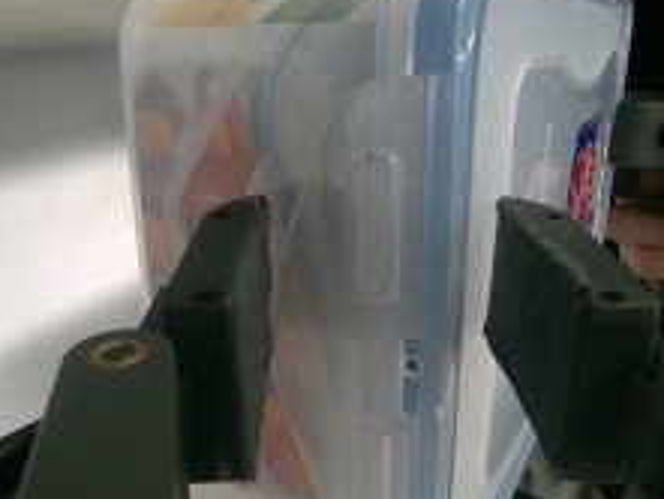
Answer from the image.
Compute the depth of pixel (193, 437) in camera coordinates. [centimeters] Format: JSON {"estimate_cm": 8.2}
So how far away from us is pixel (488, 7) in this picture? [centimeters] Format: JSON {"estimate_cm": 11.0}
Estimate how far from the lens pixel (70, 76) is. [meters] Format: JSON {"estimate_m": 0.278}
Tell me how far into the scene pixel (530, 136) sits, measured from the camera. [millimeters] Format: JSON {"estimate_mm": 160}
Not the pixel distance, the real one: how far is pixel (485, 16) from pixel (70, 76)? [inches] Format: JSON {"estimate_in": 8.8}
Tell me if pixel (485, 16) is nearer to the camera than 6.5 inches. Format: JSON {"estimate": true}
